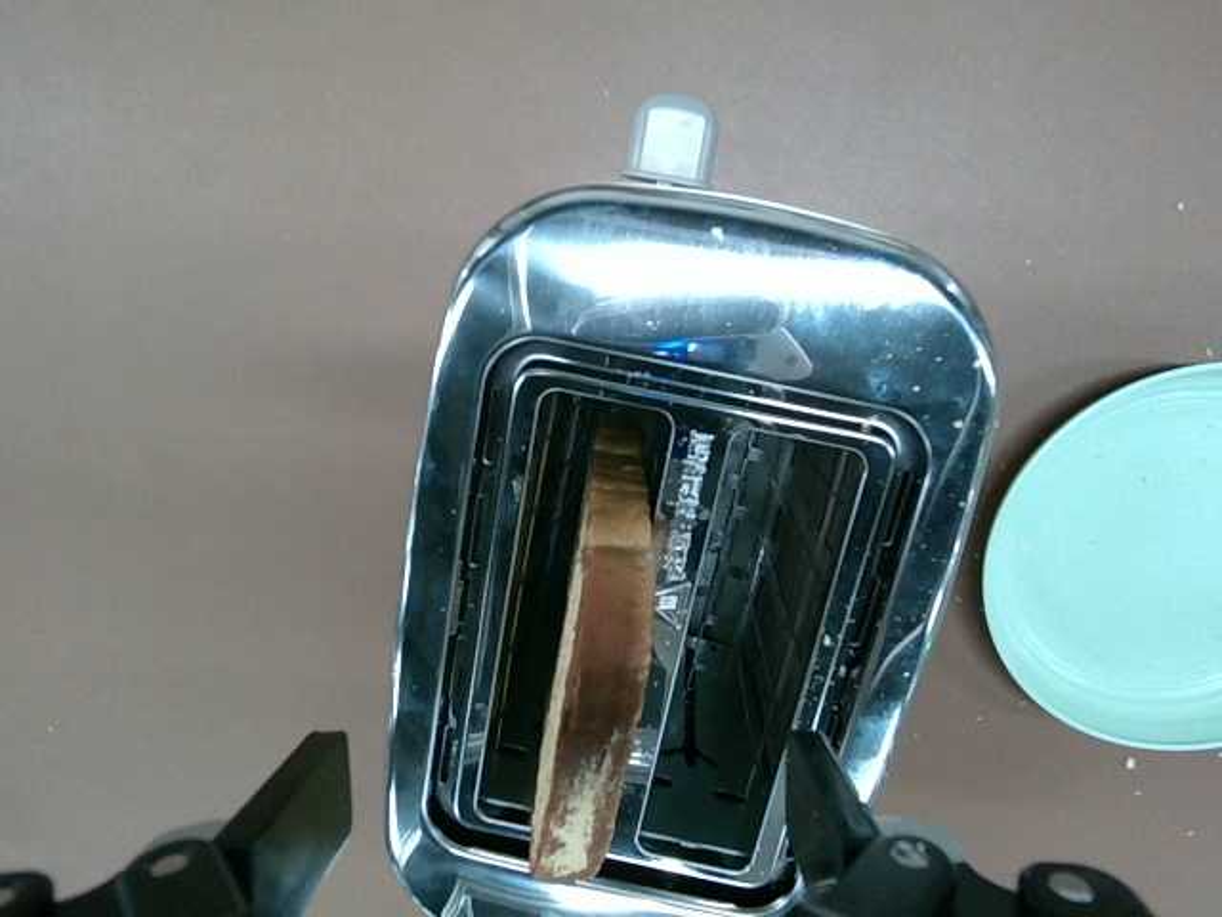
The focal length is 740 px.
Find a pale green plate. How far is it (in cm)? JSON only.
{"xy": [1104, 539], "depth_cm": 37.1}
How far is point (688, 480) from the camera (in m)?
0.198
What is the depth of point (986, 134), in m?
0.335
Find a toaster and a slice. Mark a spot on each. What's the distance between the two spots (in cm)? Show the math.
Toaster: at (795, 362), depth ≈ 18.7 cm
Slice: at (596, 702), depth ≈ 16.6 cm
Offset in the image plane ≈ 9.4 cm
Depth offset = 18.7 − 16.6 = 2.1 cm
Straight-line distance = √(offset in the image plane² + depth offset²) = √(9.4² + 2.1²) = 9.6 cm
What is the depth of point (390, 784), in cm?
23.0
